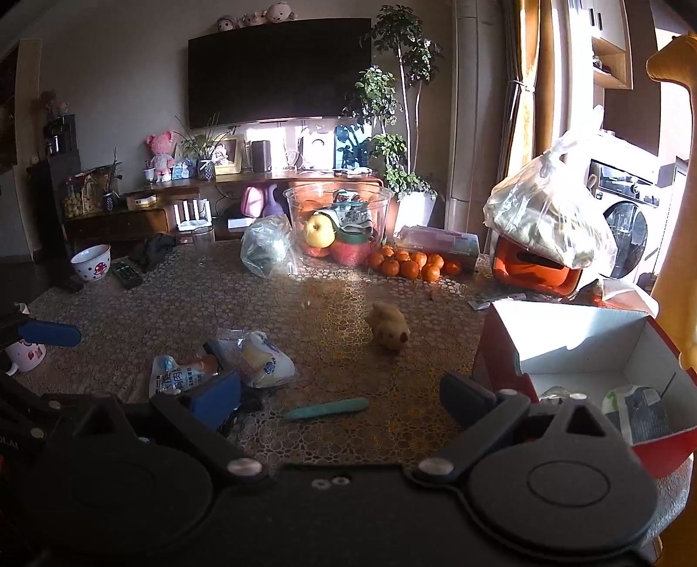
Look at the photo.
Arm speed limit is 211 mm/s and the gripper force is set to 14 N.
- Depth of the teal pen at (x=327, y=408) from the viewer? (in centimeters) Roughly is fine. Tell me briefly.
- Looks like 34cm.
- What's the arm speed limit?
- 211 mm/s
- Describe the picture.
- A robot gripper faces a cluttered table with a small toy, packets, oranges, a clear tub of fruit and an open box, with a TV and plants in the living room behind.
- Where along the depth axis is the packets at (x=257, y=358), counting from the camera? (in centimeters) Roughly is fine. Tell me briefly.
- Depth: 35cm.
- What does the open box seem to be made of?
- It seems to be made of cardboard.
